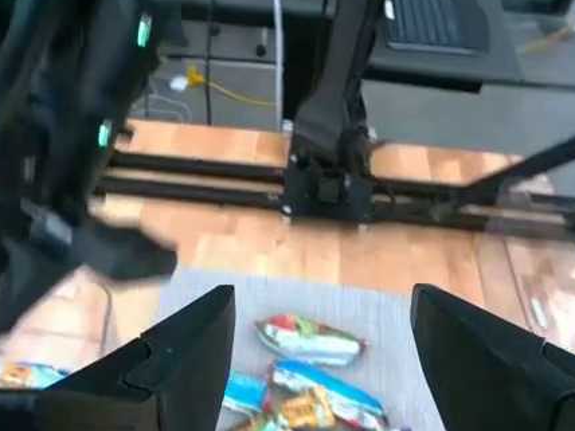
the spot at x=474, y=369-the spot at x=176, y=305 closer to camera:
spot at x=474, y=369
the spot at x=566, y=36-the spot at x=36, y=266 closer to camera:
spot at x=36, y=266
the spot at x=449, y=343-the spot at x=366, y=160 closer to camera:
spot at x=449, y=343
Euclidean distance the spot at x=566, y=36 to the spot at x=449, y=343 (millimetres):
3449
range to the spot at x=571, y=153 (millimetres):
512
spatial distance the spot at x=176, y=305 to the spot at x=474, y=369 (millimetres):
488
